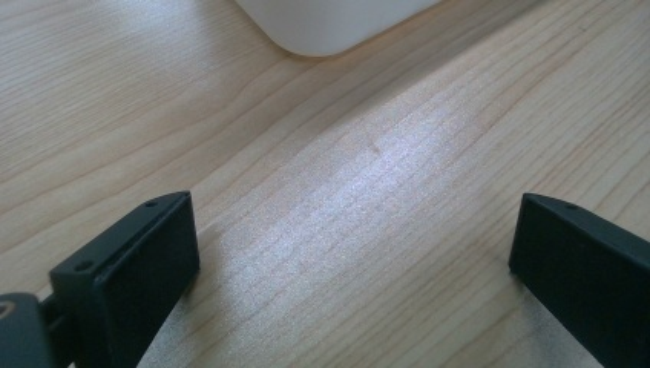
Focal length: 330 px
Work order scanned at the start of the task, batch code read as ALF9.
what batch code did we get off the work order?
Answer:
ALF9
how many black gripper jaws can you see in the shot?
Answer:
There are two black jaws in view.
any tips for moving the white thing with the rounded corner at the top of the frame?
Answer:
Go slowly, grip it gently
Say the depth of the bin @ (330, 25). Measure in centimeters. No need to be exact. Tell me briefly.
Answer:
Measured from the camera, the bin @ (330, 25) is 12 cm away.
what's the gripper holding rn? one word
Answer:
Nothing
